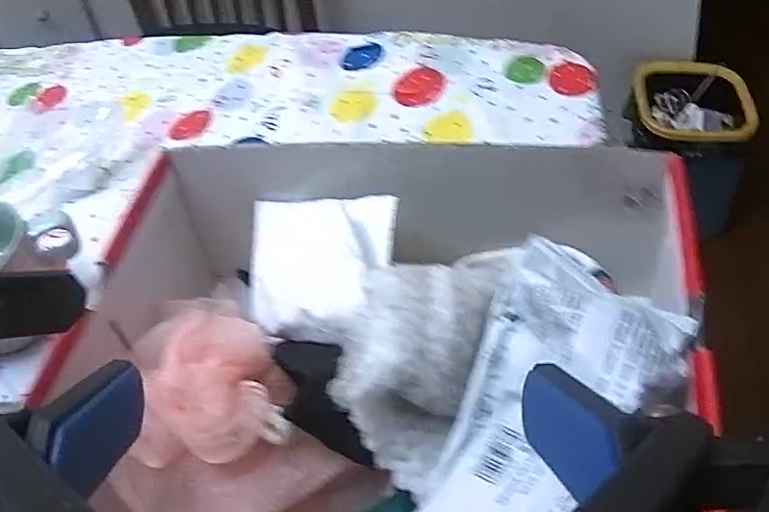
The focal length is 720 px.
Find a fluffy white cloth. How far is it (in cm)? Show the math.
Position in the image: (418, 329)
Endpoints: (349, 330), (468, 375)
Apparent size = √((468 − 349)² + (375 − 330)²) = 127 px
Actual size ≈ 5.3 cm
Distance from the camera = focal length × actual size ÷ apparent size = 720 × 5.3 ÷ 127 = 30.0 cm
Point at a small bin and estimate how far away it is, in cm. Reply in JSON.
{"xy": [717, 155], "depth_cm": 118.2}
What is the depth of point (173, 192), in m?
0.408
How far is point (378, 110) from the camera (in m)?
0.570
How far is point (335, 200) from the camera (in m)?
0.397
